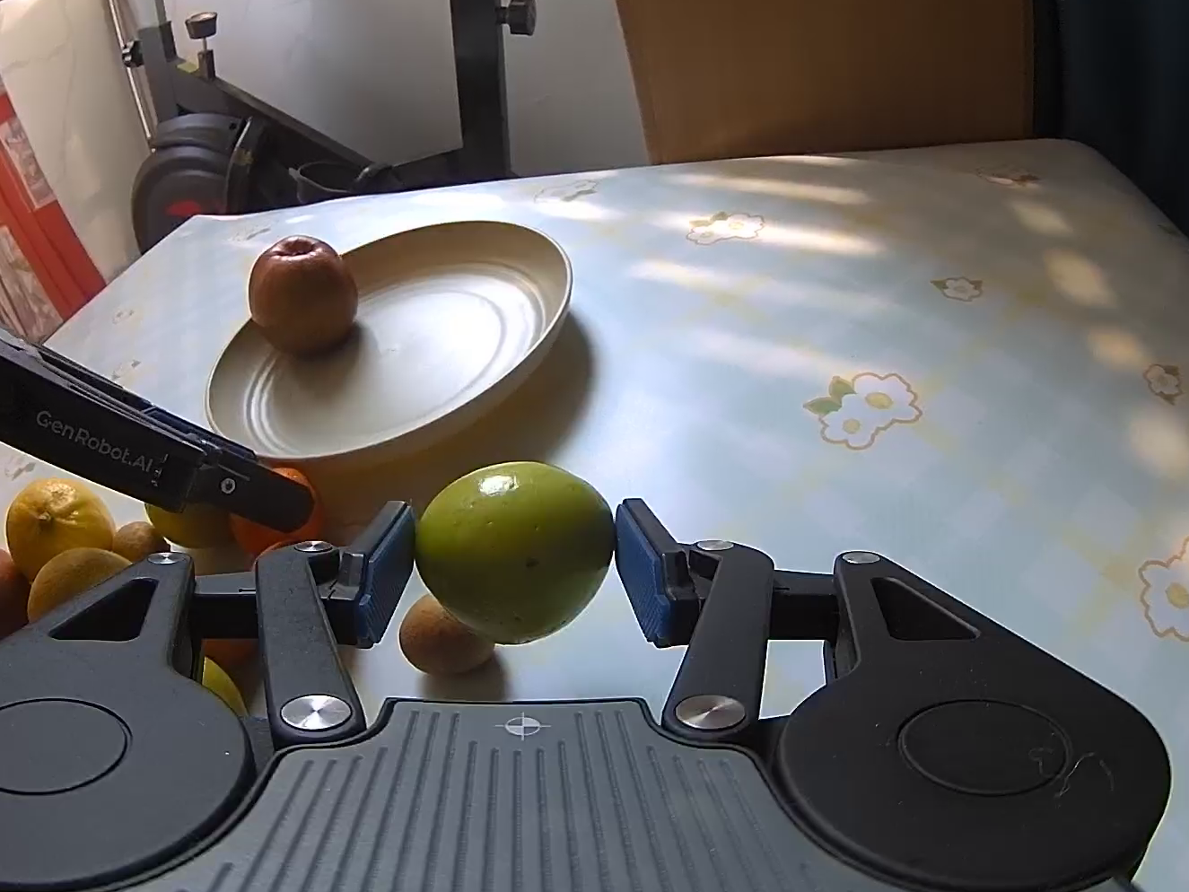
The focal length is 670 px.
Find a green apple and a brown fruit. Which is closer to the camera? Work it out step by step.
Green apple: at (518, 539), depth ≈ 12.6 cm
Brown fruit: at (299, 288), depth ≈ 33.5 cm
Comparison: 12.6 < 33.5
Answer: green apple
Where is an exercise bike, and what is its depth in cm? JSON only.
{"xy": [223, 151], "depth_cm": 99.4}
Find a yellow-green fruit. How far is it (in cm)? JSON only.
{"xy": [74, 572], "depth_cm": 19.8}
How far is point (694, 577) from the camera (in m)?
0.098
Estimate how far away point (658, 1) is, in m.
0.422
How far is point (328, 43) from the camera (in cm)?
114.3
